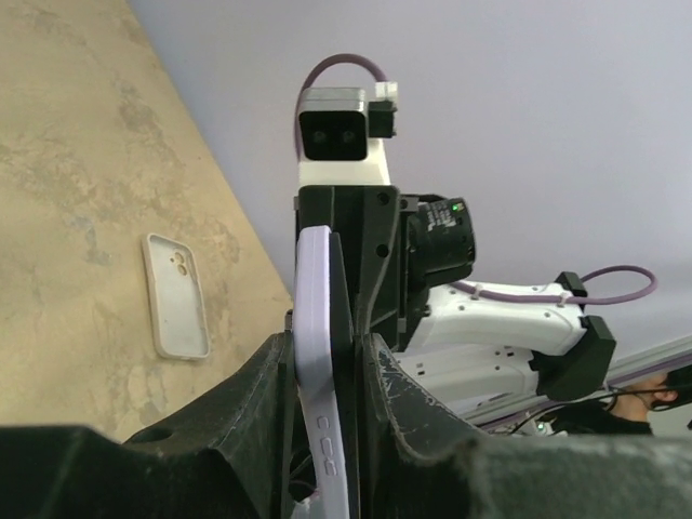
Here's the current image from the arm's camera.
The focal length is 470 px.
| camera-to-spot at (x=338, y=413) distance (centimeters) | 14 |
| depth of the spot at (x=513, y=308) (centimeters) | 44 |
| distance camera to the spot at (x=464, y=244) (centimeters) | 36 |
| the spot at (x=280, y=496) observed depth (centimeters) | 11 |
